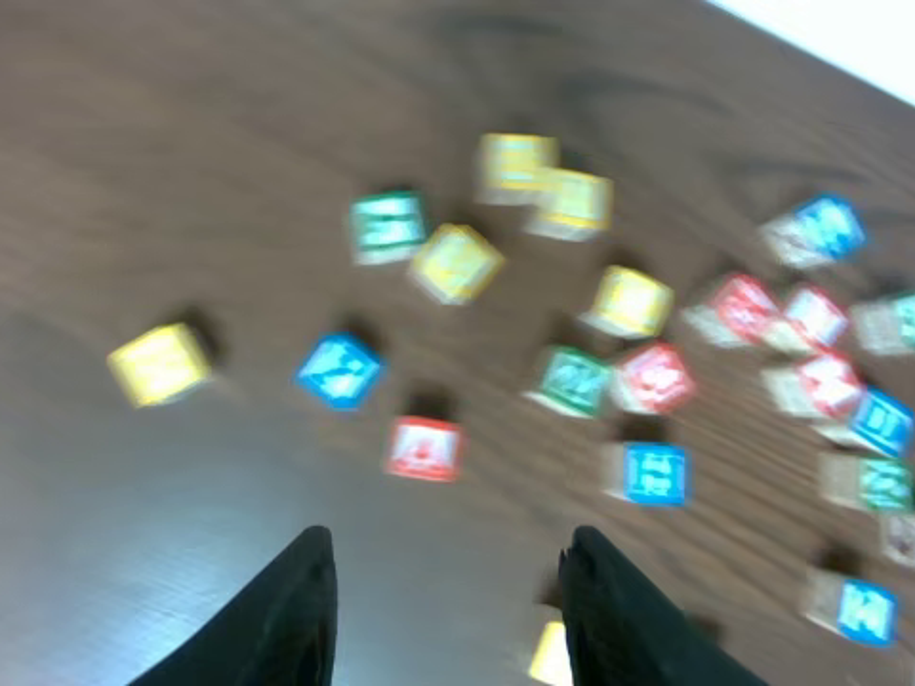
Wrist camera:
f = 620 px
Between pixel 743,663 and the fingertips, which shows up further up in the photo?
The fingertips

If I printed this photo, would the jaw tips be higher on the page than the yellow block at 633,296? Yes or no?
No

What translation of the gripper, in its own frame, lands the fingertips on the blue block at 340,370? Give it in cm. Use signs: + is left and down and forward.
[5.3, 7.9, 20.6]

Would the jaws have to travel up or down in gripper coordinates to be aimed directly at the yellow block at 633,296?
down

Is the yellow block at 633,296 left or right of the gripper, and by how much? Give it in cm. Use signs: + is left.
-10.4

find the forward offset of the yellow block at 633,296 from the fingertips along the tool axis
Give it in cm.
24.8

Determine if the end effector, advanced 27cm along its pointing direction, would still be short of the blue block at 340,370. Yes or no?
No

